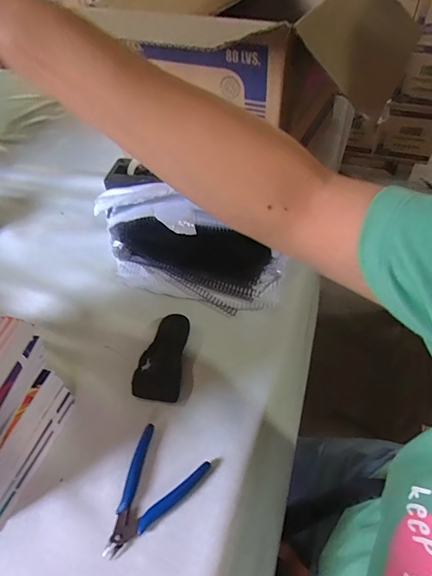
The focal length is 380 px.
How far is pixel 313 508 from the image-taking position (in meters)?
0.500

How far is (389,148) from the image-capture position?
2.077m

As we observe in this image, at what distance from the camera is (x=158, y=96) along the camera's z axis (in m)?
0.235

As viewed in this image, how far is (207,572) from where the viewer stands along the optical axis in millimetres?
348

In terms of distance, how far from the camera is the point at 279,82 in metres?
0.517

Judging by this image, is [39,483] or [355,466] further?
[355,466]

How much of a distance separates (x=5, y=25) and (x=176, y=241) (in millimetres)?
402

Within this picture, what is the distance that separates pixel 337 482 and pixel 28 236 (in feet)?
2.129

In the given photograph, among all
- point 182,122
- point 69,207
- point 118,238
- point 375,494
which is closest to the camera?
point 182,122

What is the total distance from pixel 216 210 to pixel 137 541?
32.8 cm

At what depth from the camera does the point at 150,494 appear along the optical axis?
0.395 meters

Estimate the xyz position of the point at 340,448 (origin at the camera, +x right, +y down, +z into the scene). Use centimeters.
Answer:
(18.6, 23.9, 55.9)

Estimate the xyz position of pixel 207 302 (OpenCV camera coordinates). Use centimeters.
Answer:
(-1.3, 2.2, 55.7)

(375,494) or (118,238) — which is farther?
(118,238)

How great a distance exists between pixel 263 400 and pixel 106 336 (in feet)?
0.760

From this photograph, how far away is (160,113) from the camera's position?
9.39 inches

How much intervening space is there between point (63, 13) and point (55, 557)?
44.9cm

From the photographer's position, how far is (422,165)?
2.094 m

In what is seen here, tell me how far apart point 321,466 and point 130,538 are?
293 mm

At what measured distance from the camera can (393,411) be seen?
44.78 inches

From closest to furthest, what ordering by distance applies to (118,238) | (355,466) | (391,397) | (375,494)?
1. (375,494)
2. (355,466)
3. (118,238)
4. (391,397)

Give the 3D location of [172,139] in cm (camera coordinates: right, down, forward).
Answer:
(-2.9, -9.7, 24.5)

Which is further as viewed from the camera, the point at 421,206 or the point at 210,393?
the point at 210,393
